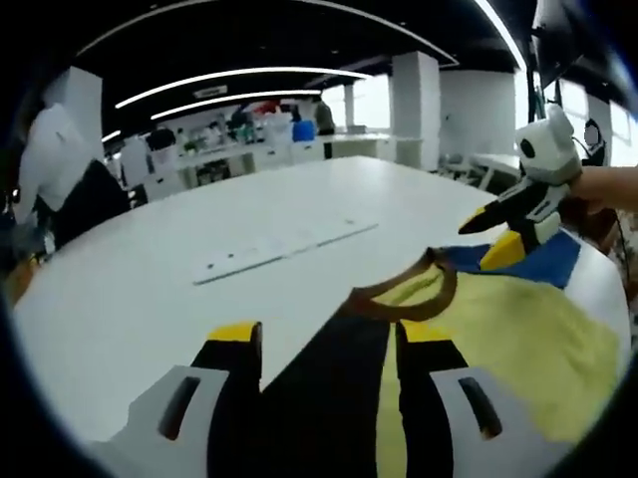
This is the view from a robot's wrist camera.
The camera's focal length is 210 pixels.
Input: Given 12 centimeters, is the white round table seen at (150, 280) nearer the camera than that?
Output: nope
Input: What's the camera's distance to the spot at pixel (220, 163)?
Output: about 386.8 centimeters
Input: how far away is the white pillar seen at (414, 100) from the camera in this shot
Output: about 307.7 centimeters
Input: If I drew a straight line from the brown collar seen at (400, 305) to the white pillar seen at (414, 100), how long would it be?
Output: about 413.8 centimeters
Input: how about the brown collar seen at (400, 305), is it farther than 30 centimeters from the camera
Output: nope
